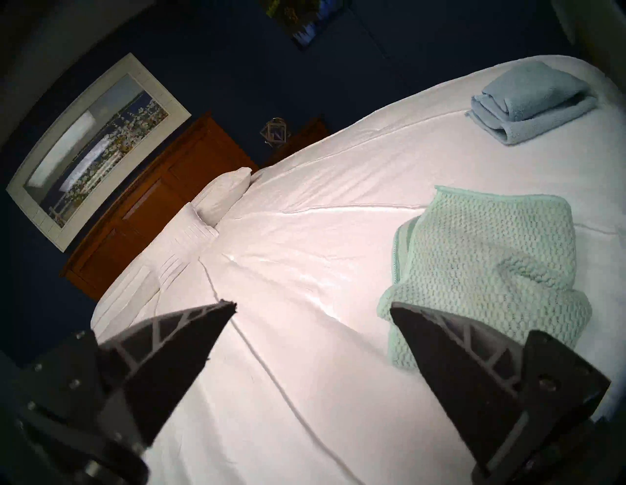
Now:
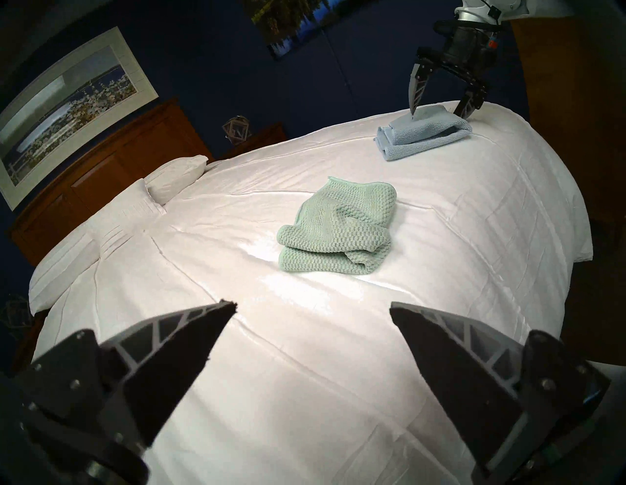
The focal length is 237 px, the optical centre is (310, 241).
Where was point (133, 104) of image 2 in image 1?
[168, 128]
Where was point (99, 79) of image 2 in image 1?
[127, 109]
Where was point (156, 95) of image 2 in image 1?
[188, 114]
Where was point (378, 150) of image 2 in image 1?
[483, 130]
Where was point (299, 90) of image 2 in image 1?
[334, 75]
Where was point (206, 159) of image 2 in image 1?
[249, 170]
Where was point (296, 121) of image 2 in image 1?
[336, 110]
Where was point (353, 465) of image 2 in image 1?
out of view
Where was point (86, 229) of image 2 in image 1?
[142, 261]
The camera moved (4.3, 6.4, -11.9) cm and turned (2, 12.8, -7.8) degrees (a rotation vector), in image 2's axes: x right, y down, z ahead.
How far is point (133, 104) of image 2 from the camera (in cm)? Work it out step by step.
Match in image 1: (168, 128)
Lens distortion: too large to triangulate
Depth: about 153.3 cm
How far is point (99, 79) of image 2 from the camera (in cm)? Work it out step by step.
Match in image 1: (127, 109)
Lens distortion: too large to triangulate
Depth: about 132.3 cm
